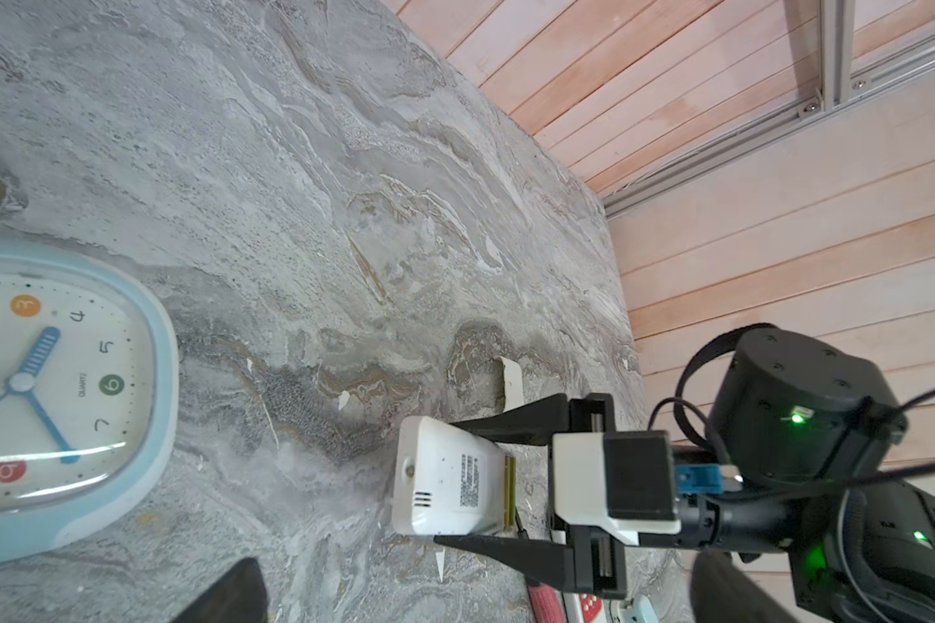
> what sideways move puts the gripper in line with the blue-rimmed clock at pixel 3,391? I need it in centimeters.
Approximately 15.6 cm left.
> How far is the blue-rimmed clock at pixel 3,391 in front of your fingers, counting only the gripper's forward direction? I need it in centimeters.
Close to 6.2 cm.
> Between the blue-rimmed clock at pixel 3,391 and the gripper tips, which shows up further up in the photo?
In the photo, the blue-rimmed clock at pixel 3,391 appears further up.
